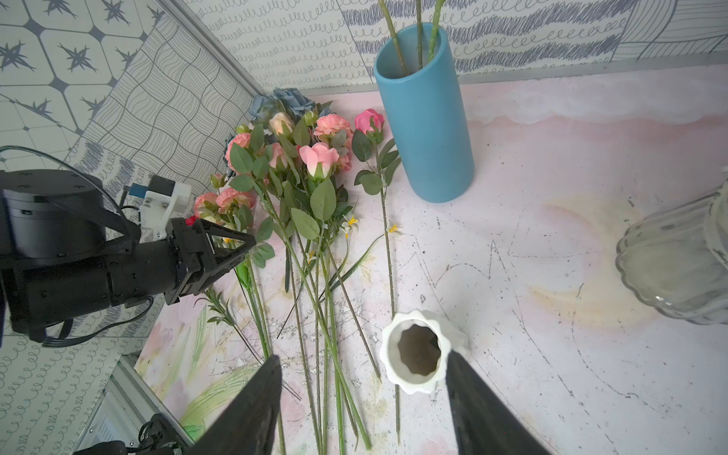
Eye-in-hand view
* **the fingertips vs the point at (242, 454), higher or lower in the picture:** higher
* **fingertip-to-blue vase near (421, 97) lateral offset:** right 55 mm
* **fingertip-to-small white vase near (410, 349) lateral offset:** right 38 mm
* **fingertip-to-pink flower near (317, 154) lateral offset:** left 74 mm
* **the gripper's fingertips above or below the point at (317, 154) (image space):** below
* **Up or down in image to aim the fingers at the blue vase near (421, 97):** up
